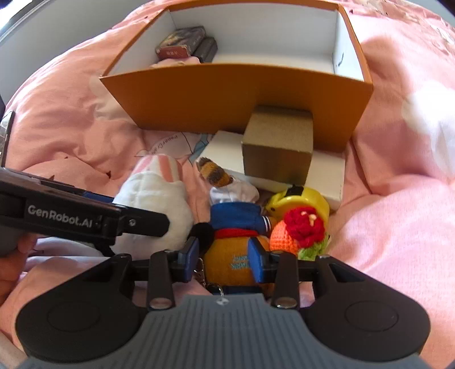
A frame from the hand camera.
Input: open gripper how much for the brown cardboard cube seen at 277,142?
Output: 2.3 inches
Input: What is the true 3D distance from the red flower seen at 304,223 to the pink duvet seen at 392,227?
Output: 3.4 inches
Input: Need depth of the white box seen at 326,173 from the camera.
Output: 7.5 inches
